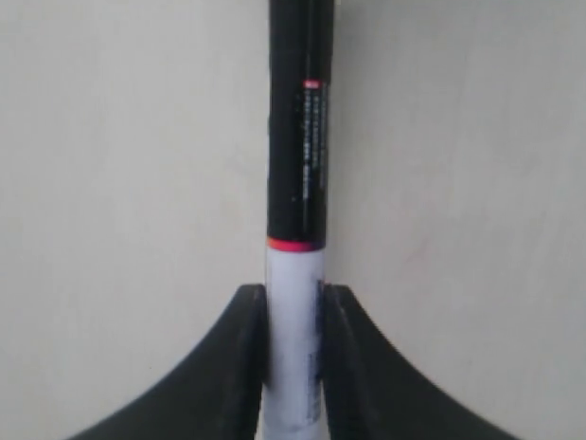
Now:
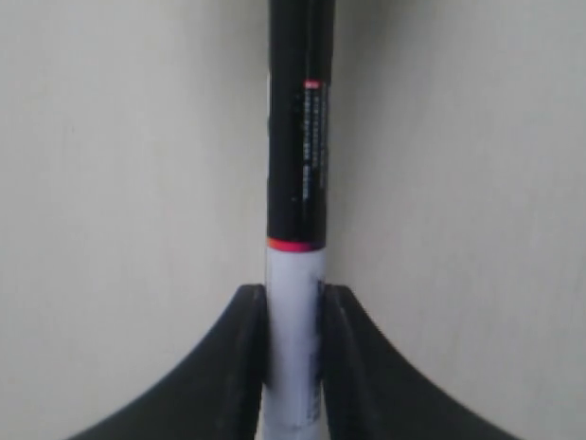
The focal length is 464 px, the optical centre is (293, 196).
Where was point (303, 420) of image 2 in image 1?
moved
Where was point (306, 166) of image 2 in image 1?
moved
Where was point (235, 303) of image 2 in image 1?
on the gripper
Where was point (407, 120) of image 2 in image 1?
out of view
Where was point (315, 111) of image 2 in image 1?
moved
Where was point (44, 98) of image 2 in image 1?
out of view
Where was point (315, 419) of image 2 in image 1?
moved
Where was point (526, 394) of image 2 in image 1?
out of view
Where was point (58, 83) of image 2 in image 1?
out of view
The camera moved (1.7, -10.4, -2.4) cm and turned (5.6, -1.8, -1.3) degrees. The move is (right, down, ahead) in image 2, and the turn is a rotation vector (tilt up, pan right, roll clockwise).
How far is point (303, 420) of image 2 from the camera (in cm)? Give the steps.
Same point in image 1: it moved, so can't triangulate
Depth ≈ 10.6 cm
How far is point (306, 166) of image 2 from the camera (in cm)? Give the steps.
Same point in image 1: it moved, so can't triangulate
Depth ≈ 9.8 cm
